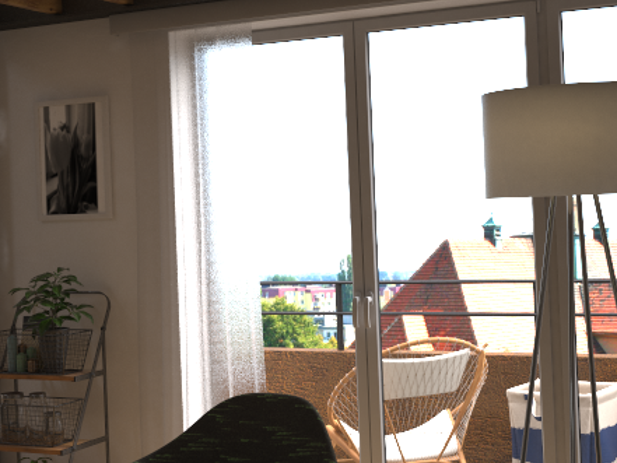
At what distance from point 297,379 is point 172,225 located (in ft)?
2.94

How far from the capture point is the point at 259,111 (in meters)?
5.68

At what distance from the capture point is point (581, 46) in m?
5.13

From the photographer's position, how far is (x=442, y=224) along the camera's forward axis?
17.6 feet

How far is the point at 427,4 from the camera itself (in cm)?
521

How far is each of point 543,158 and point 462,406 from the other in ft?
7.81

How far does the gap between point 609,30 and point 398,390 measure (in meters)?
1.75

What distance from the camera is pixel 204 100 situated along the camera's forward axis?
17.9ft

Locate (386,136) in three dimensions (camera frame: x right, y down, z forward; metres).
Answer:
(0.34, -0.42, 5.45)

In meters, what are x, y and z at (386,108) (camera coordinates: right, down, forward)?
(0.34, -0.54, 5.45)

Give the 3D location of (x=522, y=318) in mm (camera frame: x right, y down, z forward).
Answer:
(877, 356, 5260)

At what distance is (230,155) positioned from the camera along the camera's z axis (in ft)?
17.8

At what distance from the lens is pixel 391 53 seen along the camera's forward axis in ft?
17.8

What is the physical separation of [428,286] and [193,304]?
3.39ft

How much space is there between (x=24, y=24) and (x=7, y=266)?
46.6 inches

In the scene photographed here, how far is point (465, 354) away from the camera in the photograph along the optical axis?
5.36m

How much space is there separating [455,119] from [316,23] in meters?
0.77

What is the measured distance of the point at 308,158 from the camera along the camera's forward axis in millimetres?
5599

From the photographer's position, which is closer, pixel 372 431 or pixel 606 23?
pixel 606 23

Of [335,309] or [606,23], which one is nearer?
[606,23]

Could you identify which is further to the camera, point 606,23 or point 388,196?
point 388,196
